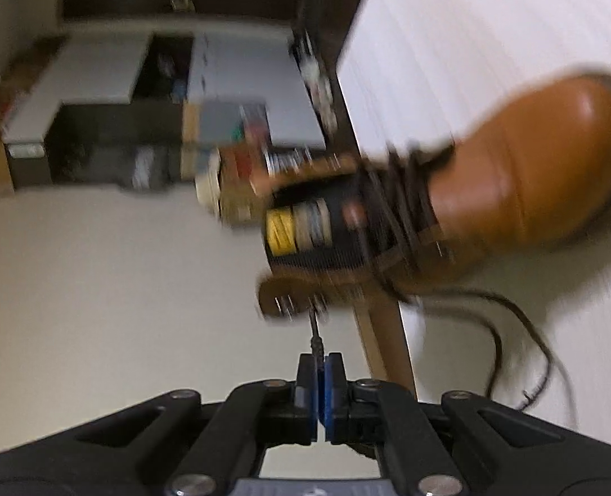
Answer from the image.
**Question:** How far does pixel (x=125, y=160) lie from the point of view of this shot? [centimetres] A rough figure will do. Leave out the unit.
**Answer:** 233

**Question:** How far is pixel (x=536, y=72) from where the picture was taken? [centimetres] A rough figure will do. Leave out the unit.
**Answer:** 25

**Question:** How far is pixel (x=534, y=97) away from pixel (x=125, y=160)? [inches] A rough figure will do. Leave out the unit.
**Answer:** 98

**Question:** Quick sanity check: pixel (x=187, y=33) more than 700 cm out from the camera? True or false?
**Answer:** False.

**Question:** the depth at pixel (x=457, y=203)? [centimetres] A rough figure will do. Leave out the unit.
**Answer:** 25

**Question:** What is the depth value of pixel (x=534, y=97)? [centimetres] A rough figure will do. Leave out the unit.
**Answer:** 21

